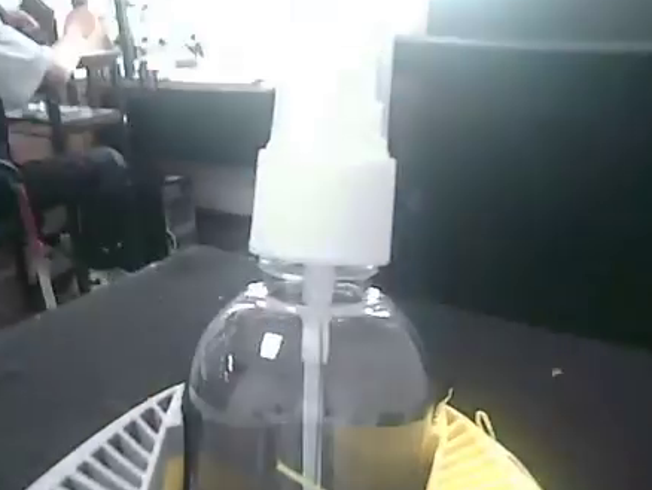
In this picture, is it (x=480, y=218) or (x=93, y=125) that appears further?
(x=93, y=125)

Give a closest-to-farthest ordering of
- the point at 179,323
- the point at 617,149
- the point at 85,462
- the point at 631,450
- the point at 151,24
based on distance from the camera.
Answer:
the point at 85,462, the point at 631,450, the point at 179,323, the point at 617,149, the point at 151,24

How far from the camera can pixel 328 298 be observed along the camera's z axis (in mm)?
110

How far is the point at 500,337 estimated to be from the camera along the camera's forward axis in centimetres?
42.9

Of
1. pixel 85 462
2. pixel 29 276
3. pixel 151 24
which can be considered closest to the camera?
pixel 85 462

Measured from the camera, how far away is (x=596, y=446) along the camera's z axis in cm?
33.4

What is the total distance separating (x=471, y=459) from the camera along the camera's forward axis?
10.9 cm

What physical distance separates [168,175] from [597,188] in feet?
6.28

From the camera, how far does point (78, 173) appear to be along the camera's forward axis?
189.2cm

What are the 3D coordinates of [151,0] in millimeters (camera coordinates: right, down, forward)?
(-661, -920, 2564)

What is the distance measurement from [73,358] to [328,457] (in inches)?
13.31

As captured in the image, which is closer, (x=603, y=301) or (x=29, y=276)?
(x=603, y=301)

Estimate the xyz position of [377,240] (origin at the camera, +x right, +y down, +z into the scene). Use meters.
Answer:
(0.008, -0.001, 0.110)

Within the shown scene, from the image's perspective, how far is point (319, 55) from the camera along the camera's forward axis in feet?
0.34

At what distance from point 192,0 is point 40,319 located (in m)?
2.34

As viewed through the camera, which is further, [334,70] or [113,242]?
[113,242]

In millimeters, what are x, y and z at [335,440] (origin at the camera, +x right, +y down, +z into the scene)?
(2, 30, 104)

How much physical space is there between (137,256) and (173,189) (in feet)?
1.11

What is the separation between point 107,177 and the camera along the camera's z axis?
1932 millimetres

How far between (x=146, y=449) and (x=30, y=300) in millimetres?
2181

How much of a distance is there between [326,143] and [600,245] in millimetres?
559

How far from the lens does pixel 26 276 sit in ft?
6.59

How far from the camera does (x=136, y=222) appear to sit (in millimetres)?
2064
